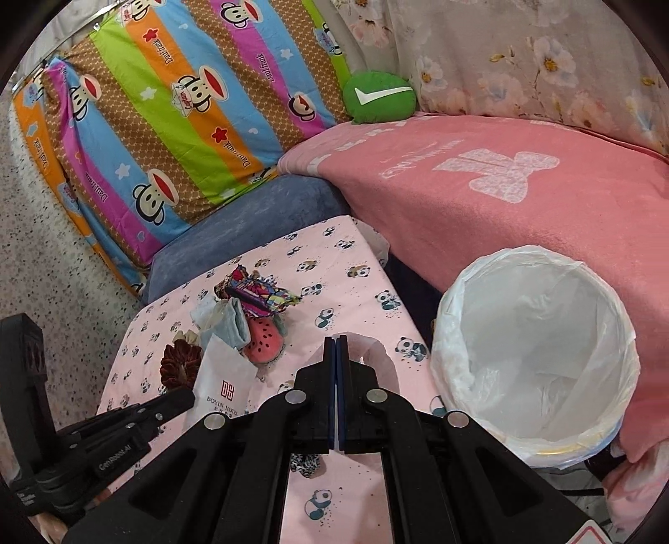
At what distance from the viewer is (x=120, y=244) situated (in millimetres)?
775

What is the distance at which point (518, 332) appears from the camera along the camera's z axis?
334mm

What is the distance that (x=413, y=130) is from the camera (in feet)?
2.522

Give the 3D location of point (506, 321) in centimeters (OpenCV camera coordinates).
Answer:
(26.1, 6.1, 33.3)

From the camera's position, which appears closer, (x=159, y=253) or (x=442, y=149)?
(x=442, y=149)

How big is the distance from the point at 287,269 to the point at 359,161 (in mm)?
394

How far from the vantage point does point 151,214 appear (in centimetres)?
82.2

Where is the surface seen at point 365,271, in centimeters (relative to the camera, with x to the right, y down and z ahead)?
(4.3, -1.5, 38.3)

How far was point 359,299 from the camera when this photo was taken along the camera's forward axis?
0.344m

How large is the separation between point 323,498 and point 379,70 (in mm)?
1510

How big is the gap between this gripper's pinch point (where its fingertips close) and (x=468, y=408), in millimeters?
138

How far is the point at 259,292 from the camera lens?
288 mm

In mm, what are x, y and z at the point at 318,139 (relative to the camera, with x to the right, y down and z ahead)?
(-79, -628, 1030)

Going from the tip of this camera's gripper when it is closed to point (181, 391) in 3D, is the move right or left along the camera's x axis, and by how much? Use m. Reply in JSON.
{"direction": "left", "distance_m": 0.120}

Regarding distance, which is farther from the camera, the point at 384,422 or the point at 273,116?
the point at 273,116

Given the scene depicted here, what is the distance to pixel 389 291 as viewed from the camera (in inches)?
13.40

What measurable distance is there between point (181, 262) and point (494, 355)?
2.774 ft

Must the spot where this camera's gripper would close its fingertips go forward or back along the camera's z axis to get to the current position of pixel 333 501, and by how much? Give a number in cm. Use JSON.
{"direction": "forward", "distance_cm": 3.8}

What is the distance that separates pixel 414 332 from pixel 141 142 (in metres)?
1.078

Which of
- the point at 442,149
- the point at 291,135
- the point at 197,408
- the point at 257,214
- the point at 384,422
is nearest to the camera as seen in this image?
the point at 384,422

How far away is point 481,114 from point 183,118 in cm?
118.7

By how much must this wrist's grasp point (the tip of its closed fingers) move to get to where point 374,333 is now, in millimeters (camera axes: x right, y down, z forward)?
(43, 24, 167)

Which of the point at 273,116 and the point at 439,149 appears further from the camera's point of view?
the point at 273,116

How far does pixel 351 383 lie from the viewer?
0.090 meters

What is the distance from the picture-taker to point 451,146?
0.563 meters

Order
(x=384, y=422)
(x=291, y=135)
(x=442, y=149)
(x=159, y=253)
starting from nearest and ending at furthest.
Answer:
1. (x=384, y=422)
2. (x=442, y=149)
3. (x=159, y=253)
4. (x=291, y=135)

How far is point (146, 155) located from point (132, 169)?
77 millimetres
